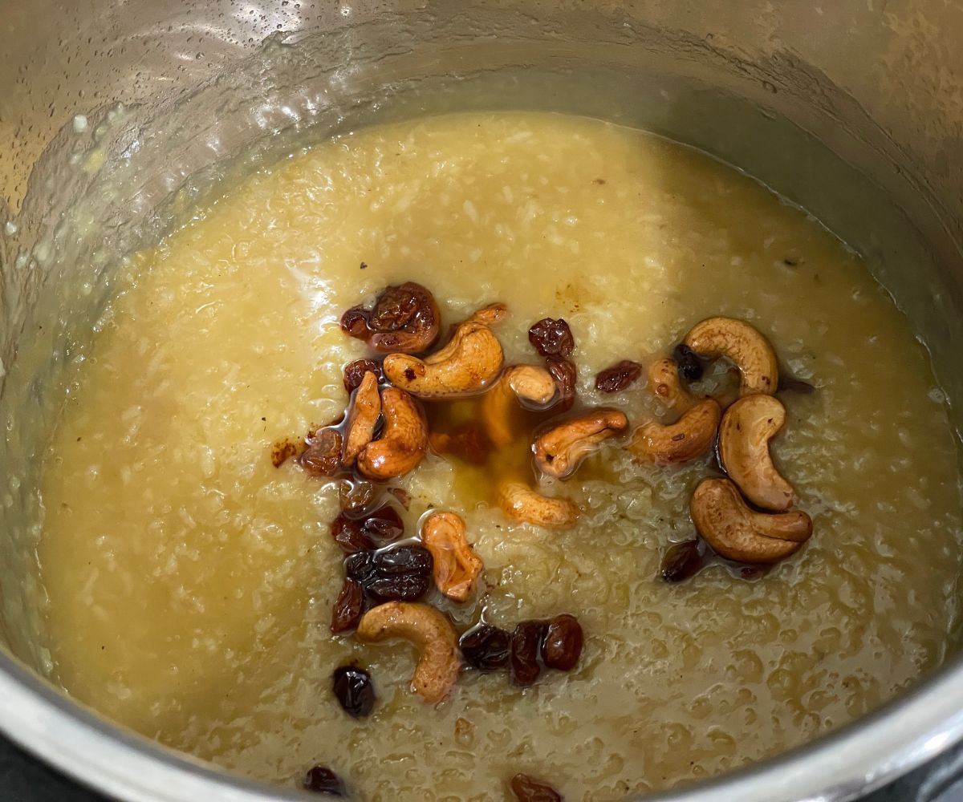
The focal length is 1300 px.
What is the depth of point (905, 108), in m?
0.266
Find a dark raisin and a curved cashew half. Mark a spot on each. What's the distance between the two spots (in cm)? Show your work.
Dark raisin: at (400, 587), depth ~ 24.8 cm
Curved cashew half: at (449, 365), depth ~ 26.3 cm
Offset across the image ~ 4.4 cm
Depth offset = 26.3 - 24.8 = 1.5 cm
Total distance = sqrt(offset across the image**2 + depth offset**2) = sqrt(4.4**2 + 1.5**2) = 4.6 cm
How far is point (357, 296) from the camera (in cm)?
28.1
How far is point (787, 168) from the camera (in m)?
0.288
